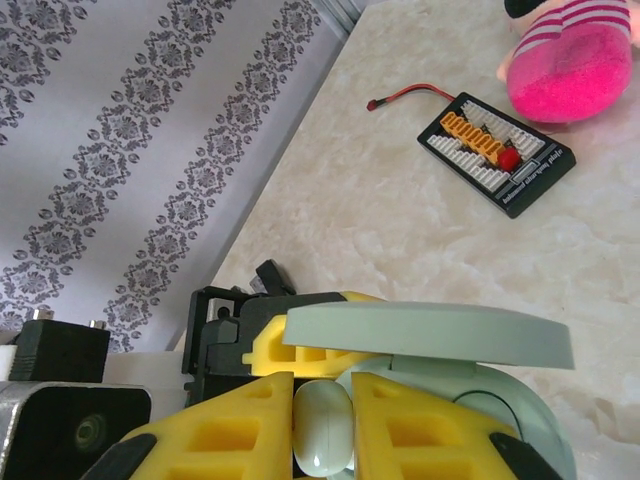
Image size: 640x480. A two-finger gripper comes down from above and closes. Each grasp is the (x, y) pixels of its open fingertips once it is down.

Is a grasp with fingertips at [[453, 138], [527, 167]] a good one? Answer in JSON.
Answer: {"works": false, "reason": "too_narrow"}

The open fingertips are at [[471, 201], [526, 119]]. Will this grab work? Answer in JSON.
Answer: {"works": true}

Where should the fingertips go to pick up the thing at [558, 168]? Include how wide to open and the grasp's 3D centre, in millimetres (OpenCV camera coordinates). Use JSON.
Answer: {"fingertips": [[451, 185], [524, 115]], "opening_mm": 89, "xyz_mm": [158, -87, 370]}

